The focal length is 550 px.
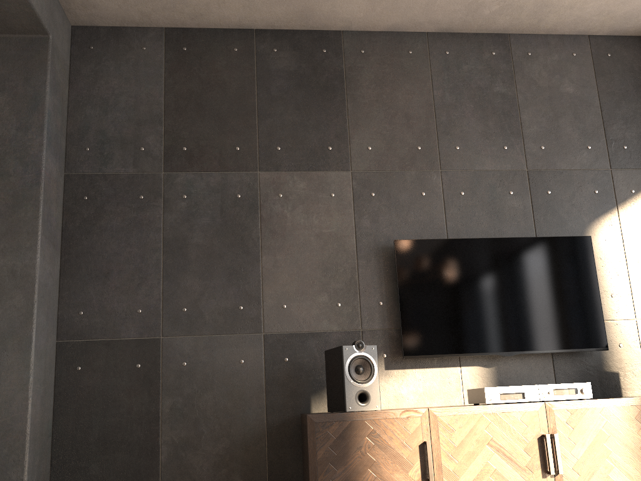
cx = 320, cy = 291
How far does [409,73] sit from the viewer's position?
370 centimetres

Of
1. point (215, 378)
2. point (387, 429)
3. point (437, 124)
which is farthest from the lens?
point (437, 124)

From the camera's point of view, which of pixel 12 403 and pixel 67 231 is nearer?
pixel 12 403

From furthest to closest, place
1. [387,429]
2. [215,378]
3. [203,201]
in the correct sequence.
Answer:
[203,201] → [215,378] → [387,429]

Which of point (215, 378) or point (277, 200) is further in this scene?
point (277, 200)

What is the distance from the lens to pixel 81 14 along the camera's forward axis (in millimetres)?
3460

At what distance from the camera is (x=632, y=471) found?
9.03ft

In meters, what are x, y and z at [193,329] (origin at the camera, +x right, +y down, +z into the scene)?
(-0.74, 0.22, 3.22)

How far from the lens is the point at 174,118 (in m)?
3.48

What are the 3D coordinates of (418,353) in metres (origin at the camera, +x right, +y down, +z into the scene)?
(0.57, 0.36, 3.23)

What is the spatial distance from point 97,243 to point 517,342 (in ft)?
8.42

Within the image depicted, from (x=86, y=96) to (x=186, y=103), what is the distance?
616mm

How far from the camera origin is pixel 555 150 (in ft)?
12.1

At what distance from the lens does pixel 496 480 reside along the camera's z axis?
268 centimetres

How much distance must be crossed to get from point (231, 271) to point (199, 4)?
1675 mm

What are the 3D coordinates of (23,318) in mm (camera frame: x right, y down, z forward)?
(-1534, 141, 2855)

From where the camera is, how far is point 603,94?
381 cm

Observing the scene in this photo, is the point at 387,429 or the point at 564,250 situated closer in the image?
the point at 387,429

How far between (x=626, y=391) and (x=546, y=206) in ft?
4.09

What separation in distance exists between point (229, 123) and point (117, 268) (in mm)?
1148

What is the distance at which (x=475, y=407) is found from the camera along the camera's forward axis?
2.75 metres

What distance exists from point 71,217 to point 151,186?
1.63ft

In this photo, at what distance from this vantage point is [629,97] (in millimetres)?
3822
